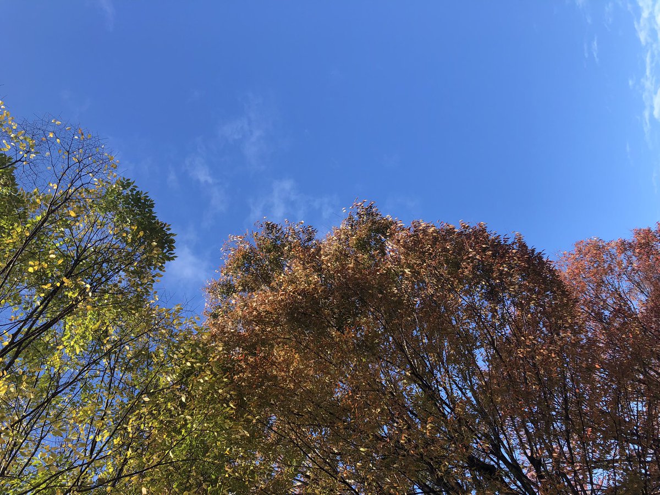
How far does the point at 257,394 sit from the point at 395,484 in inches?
156

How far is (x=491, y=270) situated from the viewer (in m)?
9.56

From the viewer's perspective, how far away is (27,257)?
239 inches

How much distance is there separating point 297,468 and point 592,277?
15.5 m

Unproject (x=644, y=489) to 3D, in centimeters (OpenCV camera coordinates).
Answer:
(594, 456, 673)

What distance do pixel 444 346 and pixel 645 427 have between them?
15.1 ft

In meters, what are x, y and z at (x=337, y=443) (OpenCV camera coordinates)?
(0.18, 4.68, 8.52)

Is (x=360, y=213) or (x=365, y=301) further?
(x=360, y=213)

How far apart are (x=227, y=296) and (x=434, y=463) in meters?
11.6

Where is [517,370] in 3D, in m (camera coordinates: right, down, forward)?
(4.36, 2.88, 8.31)

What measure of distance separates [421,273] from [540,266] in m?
3.26

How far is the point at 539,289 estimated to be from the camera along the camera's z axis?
9.38 m

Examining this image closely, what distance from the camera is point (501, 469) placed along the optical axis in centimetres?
844

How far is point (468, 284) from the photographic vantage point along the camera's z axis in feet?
31.5

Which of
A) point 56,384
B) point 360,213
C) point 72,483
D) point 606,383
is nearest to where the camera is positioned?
point 72,483

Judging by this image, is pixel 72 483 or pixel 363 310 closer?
pixel 72 483

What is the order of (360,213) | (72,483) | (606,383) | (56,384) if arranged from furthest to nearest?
(360,213)
(606,383)
(56,384)
(72,483)

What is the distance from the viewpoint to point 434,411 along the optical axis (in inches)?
364

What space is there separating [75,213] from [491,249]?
32.1ft

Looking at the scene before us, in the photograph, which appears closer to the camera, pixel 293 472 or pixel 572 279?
pixel 293 472

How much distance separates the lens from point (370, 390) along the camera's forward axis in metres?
8.55

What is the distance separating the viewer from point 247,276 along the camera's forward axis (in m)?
16.3

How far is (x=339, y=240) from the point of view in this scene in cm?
1467
